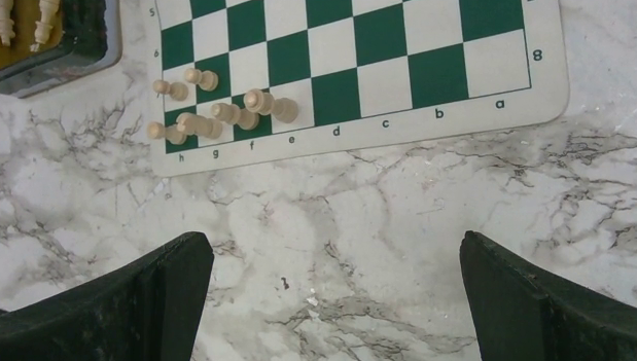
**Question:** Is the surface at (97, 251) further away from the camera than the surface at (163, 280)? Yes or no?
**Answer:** yes

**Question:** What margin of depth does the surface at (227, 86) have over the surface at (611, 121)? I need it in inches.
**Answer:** 5.1

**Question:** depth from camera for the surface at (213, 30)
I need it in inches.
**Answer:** 14.9

